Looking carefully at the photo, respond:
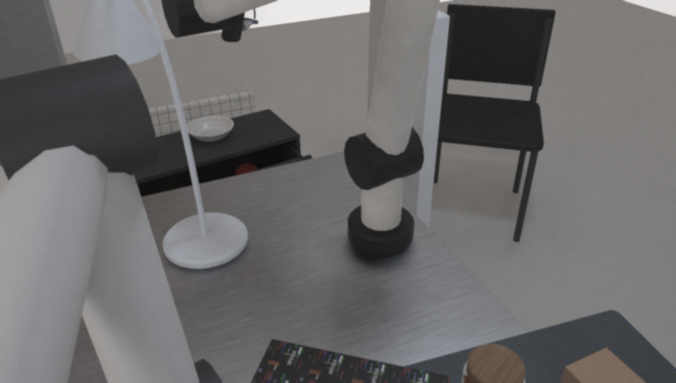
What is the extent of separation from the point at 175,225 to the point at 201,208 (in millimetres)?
86

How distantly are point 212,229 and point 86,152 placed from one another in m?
0.614

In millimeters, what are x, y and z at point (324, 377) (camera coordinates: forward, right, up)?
(697, -16, -227)

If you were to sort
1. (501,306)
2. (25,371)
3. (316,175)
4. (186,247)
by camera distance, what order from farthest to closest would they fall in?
(316,175) → (186,247) → (501,306) → (25,371)

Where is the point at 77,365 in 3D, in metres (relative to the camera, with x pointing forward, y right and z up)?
(0.746, -0.341, -0.227)

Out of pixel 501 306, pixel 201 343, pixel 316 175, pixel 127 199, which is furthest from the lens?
pixel 316 175

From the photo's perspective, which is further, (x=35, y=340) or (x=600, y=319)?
(x=600, y=319)

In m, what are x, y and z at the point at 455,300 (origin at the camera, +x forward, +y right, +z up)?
(0.840, 0.174, -0.161)

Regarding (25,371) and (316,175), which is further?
(316,175)

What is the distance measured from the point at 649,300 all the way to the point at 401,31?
1840 millimetres

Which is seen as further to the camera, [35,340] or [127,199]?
[127,199]

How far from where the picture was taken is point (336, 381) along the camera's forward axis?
2.265 feet

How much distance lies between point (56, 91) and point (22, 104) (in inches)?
0.83

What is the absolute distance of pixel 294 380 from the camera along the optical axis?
693 millimetres

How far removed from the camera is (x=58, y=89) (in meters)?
0.351

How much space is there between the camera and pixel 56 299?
0.318m

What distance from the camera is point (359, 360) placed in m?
0.718

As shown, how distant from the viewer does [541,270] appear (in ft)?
7.310

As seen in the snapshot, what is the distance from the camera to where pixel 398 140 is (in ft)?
2.714

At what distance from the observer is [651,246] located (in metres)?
2.350

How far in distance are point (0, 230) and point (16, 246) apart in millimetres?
15

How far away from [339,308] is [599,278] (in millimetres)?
1698

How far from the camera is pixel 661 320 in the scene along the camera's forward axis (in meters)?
2.005
